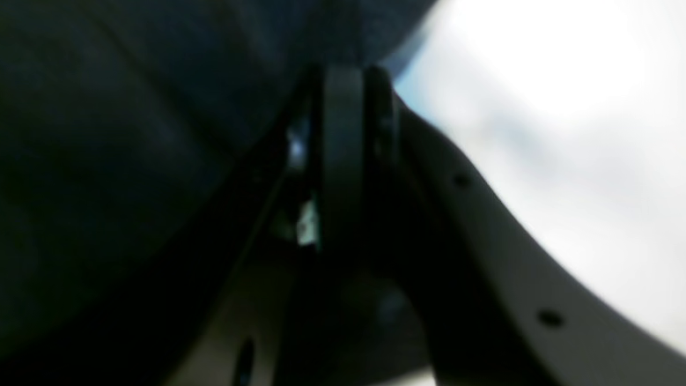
### So how far away from us is the spot at pixel [570, 213] in this picture?
About 13.9 centimeters.

### What's the z-distance of the spot at pixel [272, 165] from the camera?
About 8.5 centimeters.

### Is the spot at pixel [229, 94] further back in the scene than the spot at pixel [489, 242]?
Yes.

### 6.4 centimeters — is the spot at pixel [645, 262] closer than that to the camera?
No.

### The spot at pixel [462, 77] closer than the spot at pixel [499, 235]?
No.

### Checking: how far is the spot at pixel [570, 213] from the spot at pixel [272, 165]?
About 9.5 centimeters.

